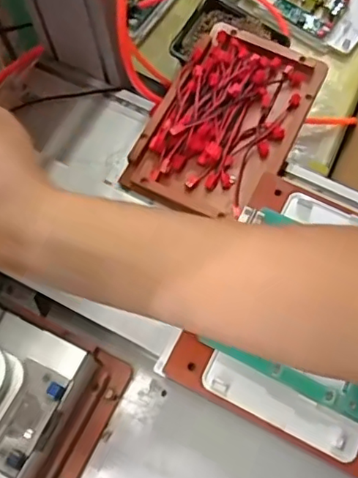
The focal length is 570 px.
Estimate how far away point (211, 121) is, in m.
0.59
